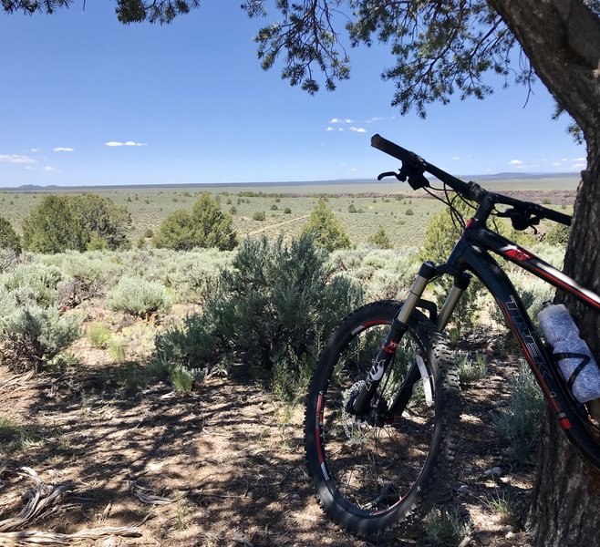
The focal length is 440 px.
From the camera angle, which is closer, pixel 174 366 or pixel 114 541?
pixel 114 541

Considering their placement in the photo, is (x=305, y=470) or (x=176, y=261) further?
(x=176, y=261)

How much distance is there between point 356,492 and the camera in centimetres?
238

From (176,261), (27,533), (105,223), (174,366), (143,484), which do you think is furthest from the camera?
(105,223)

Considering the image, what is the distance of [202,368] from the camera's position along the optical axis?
168 inches

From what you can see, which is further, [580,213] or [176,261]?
[176,261]

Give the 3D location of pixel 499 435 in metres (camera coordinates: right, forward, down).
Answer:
(1.34, 2.93, 1.09)

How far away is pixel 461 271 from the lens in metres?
1.94

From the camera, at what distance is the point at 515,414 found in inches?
107

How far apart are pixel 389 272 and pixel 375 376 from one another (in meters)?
7.02

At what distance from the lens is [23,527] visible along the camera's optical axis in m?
2.07

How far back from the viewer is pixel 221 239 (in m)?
30.0

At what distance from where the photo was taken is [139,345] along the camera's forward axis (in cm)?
542

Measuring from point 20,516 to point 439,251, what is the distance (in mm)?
8019

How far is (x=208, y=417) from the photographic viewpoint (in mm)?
3363

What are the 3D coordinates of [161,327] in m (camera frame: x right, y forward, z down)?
(-2.01, 6.36, 0.79)

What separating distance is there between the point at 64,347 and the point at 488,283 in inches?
173

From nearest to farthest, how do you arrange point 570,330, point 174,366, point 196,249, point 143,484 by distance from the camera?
point 570,330 < point 143,484 < point 174,366 < point 196,249

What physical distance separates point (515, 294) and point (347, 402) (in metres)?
1.16

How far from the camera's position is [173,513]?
2.22m

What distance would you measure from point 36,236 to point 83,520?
2841 cm

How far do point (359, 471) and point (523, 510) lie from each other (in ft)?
2.90

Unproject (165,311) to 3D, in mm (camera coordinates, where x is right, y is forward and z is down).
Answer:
(-2134, 6938, 600)
